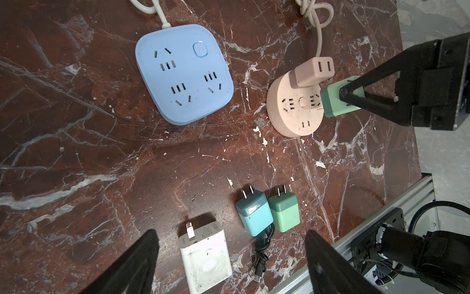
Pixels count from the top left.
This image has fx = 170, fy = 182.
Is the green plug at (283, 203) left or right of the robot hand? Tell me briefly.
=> Going by the photo, right.
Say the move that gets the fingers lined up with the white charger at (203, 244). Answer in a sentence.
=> You'd go 0.034m left and 0.095m down.
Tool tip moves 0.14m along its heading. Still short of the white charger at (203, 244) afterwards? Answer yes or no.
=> no
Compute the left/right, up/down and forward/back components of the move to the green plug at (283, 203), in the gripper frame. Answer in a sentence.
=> It's 0.076m right, 0.095m down and 0.124m forward in the gripper's frame.
